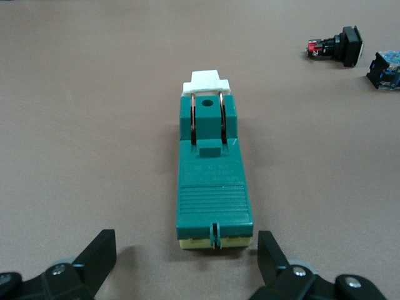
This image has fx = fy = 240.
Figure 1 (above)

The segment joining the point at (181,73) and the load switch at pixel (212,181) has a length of 0.202m.
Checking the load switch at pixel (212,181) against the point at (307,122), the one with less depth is the load switch at pixel (212,181).
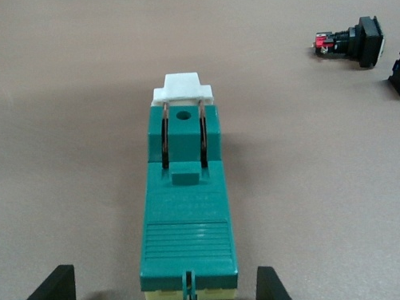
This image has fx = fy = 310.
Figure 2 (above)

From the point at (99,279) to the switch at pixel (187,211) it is 0.060m.
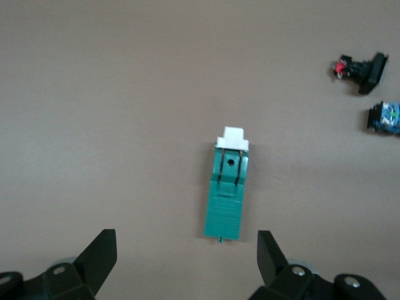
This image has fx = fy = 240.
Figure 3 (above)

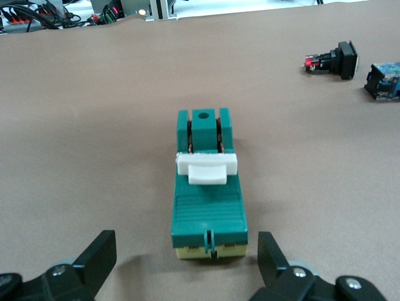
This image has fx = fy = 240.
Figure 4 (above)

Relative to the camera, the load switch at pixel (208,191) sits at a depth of 0.154m.
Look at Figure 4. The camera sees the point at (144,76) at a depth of 0.368m.
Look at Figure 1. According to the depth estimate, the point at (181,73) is 0.310m from the camera.
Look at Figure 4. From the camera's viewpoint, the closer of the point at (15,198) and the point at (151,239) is the point at (151,239).
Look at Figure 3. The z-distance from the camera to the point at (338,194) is 0.331m.
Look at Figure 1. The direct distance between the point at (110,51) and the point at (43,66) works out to 0.094m.
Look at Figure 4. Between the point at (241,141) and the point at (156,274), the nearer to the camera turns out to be the point at (156,274).
